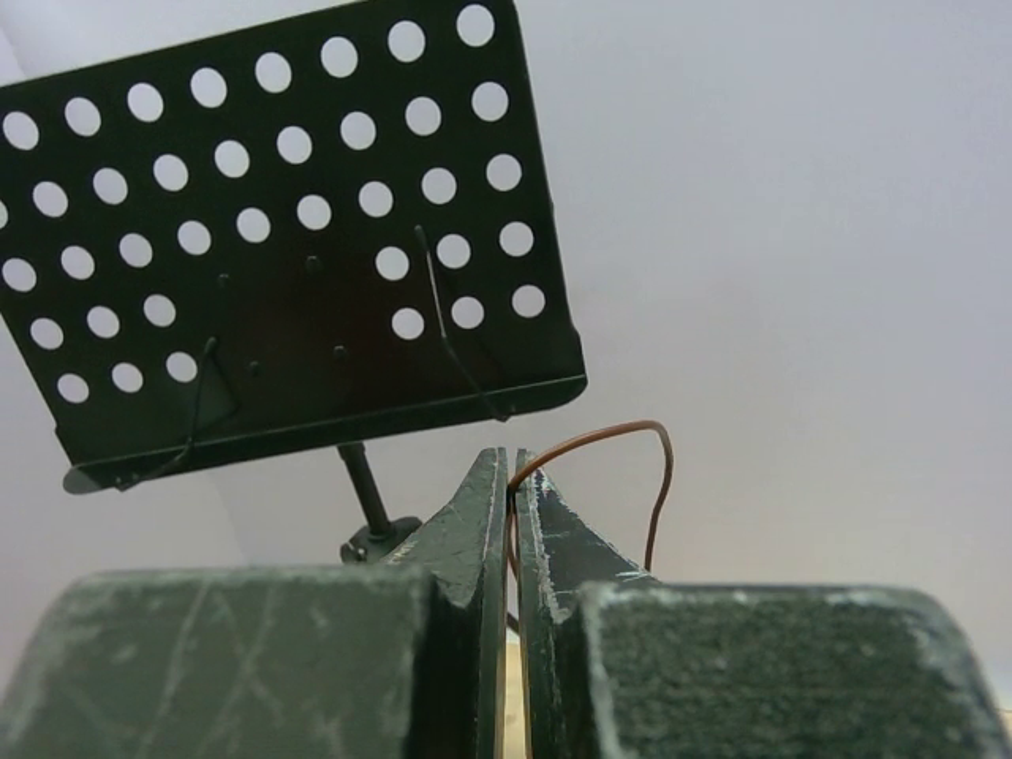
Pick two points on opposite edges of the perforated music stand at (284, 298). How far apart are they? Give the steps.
Real size ≈ 27.0 cm
Endpoints: (234, 33), (313, 446)
Size in the image = √((313 - 234)² + (446 - 33)²) = 420 px
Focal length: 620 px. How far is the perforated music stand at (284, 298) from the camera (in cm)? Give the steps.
Depth = focal length · real size / size in the image = 620 · 27.0 / 420 = 39.9 cm
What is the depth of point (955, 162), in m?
0.464
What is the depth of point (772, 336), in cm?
56.5
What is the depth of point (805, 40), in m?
0.466
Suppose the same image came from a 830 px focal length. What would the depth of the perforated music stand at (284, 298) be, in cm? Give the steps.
Depth = focal length · real size / size in the image = 830 · 27.0 / 420 = 53.4 cm
